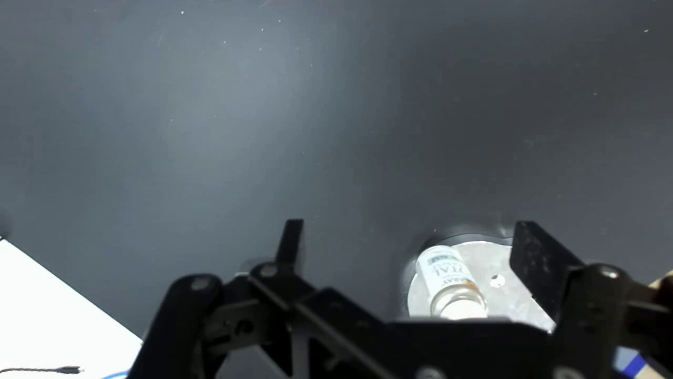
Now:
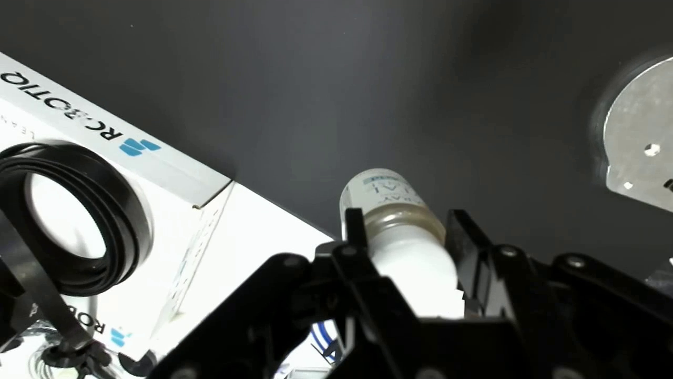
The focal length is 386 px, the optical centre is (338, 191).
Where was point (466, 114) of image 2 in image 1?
hidden
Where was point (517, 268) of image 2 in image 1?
on the gripper
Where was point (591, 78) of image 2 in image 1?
[408, 237]
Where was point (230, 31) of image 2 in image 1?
[30, 73]
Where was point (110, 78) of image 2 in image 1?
out of view
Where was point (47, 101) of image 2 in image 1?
out of view
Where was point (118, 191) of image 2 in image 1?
out of view
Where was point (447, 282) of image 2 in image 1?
moved
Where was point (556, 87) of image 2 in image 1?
[376, 235]
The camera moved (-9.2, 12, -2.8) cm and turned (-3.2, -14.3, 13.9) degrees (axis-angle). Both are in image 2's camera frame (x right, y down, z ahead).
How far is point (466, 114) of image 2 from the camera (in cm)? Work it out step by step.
Same point in image 1: hidden, so can't triangulate
Depth by eye ≈ 46.6 cm
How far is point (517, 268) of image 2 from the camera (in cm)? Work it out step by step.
Same point in image 1: it moves with the camera, so can't triangulate
Depth by eye ≈ 11.3 cm
